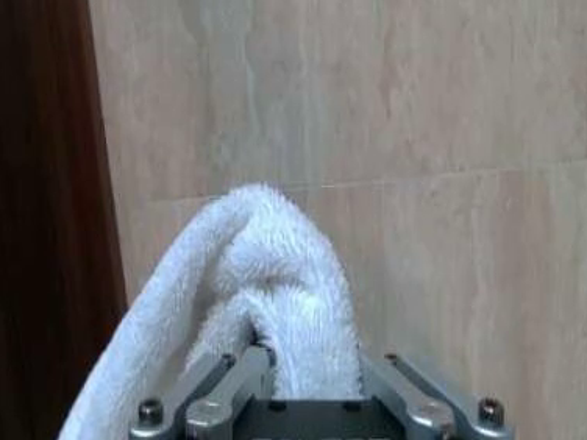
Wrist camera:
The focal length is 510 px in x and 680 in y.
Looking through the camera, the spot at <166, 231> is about 46.5 centimeters away.
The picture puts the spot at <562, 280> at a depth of 47.3 centimeters.
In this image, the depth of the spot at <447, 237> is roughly 46.2 centimeters.
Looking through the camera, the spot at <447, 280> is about 46.8 centimeters away.
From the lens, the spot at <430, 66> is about 43.4 centimeters away.
